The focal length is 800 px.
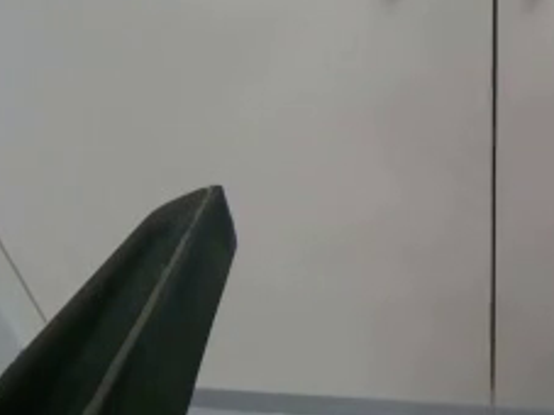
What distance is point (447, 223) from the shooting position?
53.1 centimetres

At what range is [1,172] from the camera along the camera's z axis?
0.61 m

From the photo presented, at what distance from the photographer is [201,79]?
1.665 ft

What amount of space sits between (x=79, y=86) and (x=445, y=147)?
23.2 centimetres

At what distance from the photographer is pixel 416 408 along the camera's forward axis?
0.76 m

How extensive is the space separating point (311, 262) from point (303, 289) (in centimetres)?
3.2

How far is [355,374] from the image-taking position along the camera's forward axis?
665mm

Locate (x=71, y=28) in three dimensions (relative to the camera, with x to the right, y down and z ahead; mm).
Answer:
(-117, -105, 509)

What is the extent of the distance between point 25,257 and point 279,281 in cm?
19.7

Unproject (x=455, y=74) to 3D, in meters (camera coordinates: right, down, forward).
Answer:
(0.103, -0.078, 0.456)

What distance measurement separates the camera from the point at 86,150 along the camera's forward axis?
57.2 cm

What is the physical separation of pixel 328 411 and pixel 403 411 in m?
0.08

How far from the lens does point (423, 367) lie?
0.64m

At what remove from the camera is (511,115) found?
0.46 m

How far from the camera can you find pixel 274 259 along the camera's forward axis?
597mm

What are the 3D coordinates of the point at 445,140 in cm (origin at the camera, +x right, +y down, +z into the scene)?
(10.3, -4.2, 48.7)

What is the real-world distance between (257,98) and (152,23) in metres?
0.07
